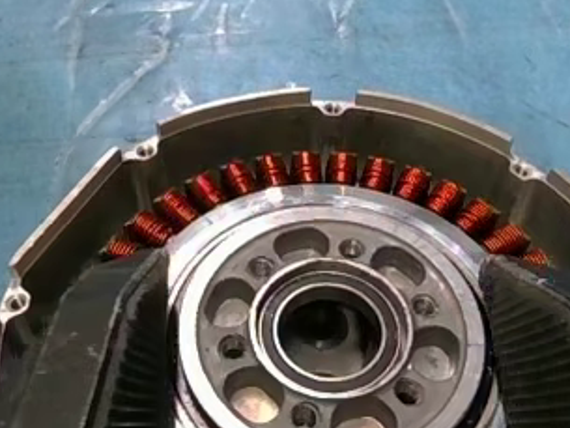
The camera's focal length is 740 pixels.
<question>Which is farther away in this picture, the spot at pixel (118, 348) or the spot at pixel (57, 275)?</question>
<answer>spot at pixel (57, 275)</answer>
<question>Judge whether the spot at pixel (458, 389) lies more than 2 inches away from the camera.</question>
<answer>yes</answer>
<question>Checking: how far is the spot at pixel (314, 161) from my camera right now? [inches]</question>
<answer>5.1</answer>
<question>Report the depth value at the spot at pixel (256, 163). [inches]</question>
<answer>5.0</answer>
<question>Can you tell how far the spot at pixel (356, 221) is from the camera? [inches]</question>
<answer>4.5</answer>
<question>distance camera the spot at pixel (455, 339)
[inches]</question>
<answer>4.0</answer>
